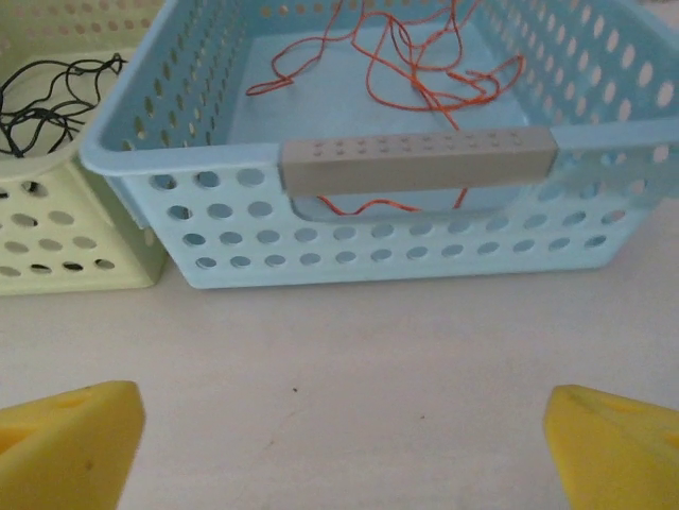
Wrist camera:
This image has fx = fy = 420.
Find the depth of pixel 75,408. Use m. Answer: around 0.077 metres
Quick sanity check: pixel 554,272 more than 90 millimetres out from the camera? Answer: yes
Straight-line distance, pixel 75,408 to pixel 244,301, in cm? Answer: around 11.4 centimetres
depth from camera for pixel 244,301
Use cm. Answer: around 19.1 centimetres
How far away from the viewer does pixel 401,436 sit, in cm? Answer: around 14.9 centimetres
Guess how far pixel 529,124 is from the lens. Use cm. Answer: around 25.2 centimetres
